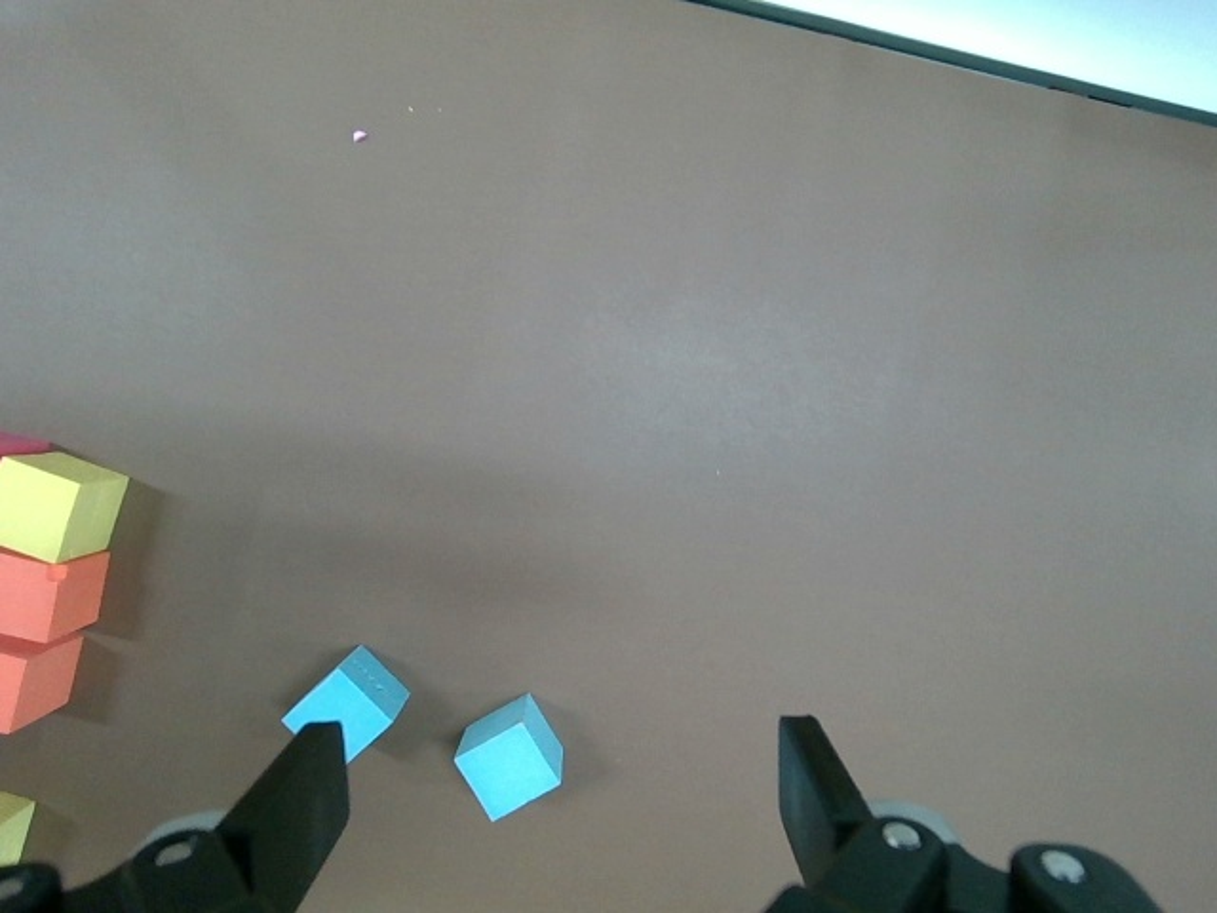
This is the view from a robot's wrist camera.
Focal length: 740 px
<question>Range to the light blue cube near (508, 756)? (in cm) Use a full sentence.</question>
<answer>Looking through the camera, the light blue cube near (508, 756) is about 56.0 cm away.</answer>
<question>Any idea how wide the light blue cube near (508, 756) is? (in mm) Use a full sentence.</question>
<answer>The light blue cube near (508, 756) has a width of 77 mm.</answer>
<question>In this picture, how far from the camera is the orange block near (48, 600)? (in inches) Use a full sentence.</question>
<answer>The camera sees the orange block near (48, 600) at a depth of 21.1 in.</answer>
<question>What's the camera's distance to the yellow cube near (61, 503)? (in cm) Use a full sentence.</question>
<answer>Seen from the camera, the yellow cube near (61, 503) lies at a depth of 53.1 cm.</answer>
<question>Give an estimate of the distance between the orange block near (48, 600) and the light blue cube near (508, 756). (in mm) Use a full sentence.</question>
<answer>A string stretched from the orange block near (48, 600) to the light blue cube near (508, 756) would measure 358 mm.</answer>
